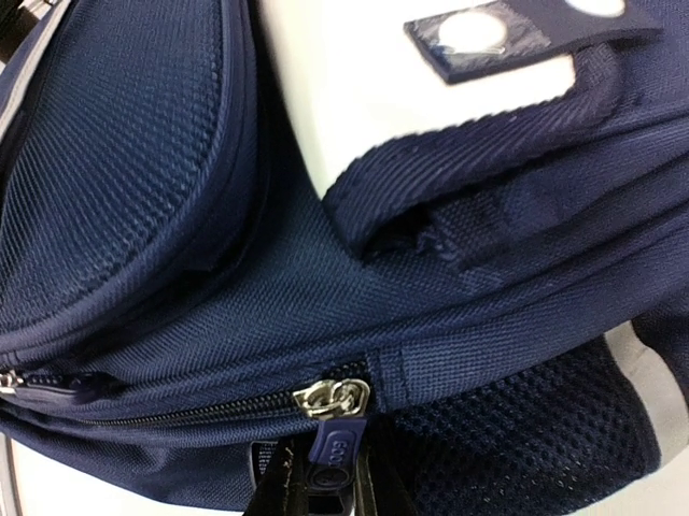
Does this frame include the bag? Format: JSON Answer: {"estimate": true}
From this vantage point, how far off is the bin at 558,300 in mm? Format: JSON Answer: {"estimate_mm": null}
